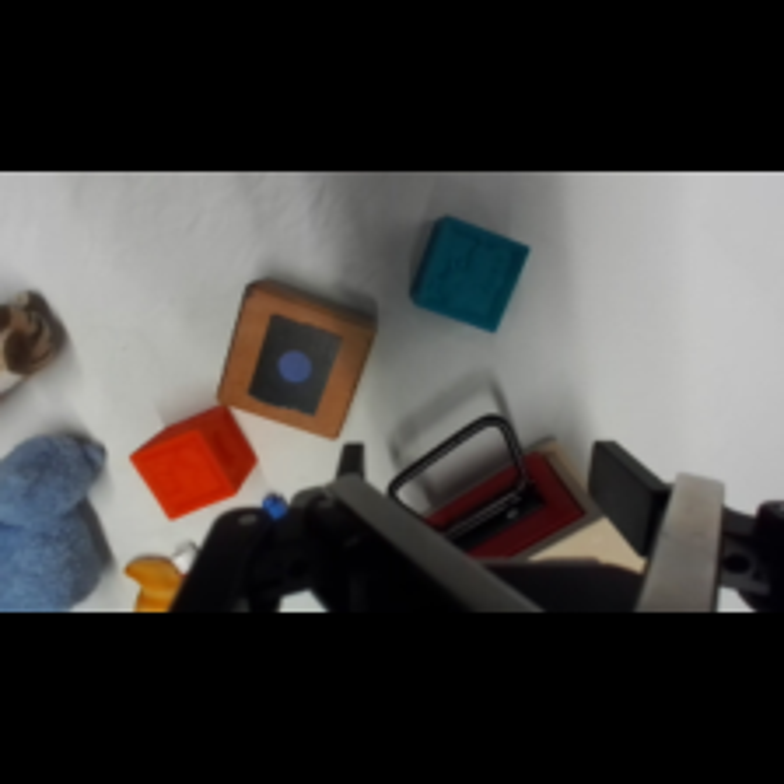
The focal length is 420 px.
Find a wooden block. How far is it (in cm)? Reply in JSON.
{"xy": [299, 362], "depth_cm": 28.2}
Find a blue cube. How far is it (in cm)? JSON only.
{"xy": [470, 274], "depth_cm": 25.7}
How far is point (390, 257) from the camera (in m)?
0.301
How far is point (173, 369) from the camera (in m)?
0.322
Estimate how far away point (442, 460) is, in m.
0.345
